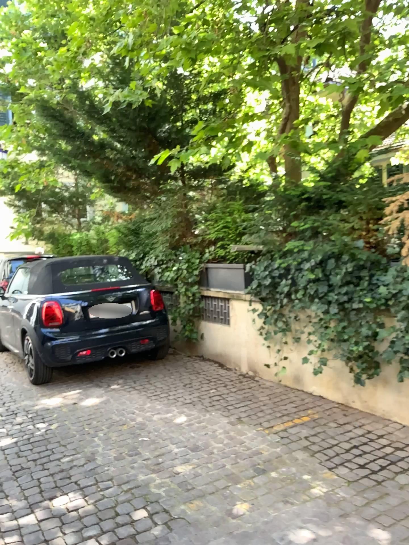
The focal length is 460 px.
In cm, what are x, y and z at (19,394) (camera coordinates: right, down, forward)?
(-192, 127, 472)

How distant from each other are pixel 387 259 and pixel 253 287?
4.65 feet

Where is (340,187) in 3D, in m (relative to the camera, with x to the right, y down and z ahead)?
(1.19, -0.74, 4.03)

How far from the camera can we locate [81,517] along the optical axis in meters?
2.49

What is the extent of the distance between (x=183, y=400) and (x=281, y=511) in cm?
196

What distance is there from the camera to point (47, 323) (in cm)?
495

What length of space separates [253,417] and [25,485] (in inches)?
70.2

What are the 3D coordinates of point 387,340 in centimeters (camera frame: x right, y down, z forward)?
(139, 53, 350)

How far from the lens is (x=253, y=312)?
15.4ft

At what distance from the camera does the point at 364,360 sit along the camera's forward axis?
3680 millimetres

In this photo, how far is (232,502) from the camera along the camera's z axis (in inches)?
101

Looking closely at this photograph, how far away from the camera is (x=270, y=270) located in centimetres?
452

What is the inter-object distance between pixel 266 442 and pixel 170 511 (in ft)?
3.33

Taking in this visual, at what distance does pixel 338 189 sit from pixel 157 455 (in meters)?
2.66

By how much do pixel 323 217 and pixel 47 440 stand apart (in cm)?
299

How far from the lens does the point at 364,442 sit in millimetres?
3232

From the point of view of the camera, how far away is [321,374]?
4254 mm

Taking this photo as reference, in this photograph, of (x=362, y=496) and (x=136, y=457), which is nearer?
(x=362, y=496)

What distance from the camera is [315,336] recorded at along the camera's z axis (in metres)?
4.17
